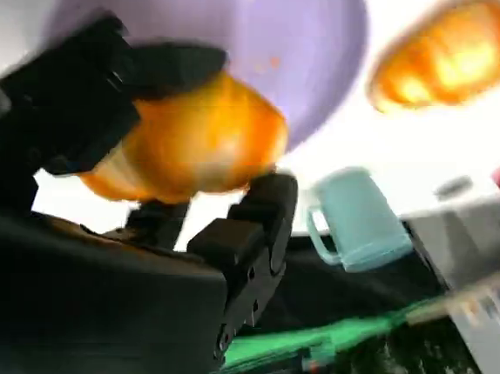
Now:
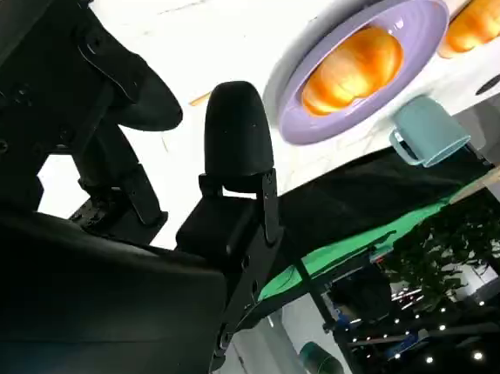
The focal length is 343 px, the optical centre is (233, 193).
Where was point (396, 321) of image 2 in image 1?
out of view
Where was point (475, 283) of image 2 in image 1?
out of view
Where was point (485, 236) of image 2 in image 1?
[441, 364]
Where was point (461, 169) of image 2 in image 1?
[414, 284]
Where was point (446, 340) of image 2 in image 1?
out of view
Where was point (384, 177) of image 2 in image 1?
[326, 271]
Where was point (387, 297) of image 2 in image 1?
out of view
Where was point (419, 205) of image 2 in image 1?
[358, 315]
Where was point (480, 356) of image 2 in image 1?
out of view
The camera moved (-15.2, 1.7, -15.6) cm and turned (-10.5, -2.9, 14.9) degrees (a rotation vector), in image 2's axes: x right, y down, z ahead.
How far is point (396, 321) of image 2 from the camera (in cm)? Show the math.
Match in image 1: out of view, so can't triangulate
Depth by eye ≈ 470.7 cm
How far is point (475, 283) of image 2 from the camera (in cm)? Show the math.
Match in image 1: out of view, so can't triangulate
Depth by eye ≈ 350.0 cm
